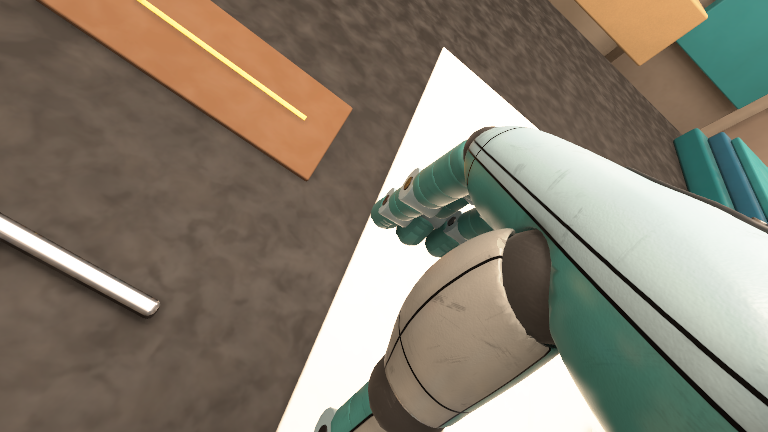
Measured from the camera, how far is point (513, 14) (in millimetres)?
1283

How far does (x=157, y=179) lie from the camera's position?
424mm

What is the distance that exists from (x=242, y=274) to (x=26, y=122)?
253 millimetres

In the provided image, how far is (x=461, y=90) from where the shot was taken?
0.86m

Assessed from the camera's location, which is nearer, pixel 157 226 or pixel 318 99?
pixel 157 226

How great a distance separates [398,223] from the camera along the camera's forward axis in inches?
8.75

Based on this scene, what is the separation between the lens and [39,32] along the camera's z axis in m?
0.42

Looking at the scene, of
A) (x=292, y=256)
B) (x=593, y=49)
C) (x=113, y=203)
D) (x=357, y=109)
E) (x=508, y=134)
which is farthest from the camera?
(x=593, y=49)

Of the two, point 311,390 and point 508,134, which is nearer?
point 508,134

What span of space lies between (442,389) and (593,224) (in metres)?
0.05

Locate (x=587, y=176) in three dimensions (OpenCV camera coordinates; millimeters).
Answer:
(45, -9, 87)

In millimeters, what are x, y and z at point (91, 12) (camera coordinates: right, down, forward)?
(-345, -240, 460)

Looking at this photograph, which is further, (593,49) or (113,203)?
(593,49)

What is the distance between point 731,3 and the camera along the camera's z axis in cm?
204.8

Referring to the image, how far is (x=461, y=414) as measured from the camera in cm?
10.2

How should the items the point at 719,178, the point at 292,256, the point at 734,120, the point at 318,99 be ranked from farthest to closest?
the point at 734,120 → the point at 719,178 → the point at 318,99 → the point at 292,256

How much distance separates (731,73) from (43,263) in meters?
3.15

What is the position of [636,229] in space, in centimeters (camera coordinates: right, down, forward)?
(4.5, 0.2, 6.9)

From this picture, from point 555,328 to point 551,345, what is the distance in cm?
1.8

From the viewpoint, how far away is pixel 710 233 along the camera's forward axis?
0.208ft

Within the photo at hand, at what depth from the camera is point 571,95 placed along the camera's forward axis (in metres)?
1.24

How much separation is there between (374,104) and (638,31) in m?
1.80

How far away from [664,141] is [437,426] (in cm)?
191.3
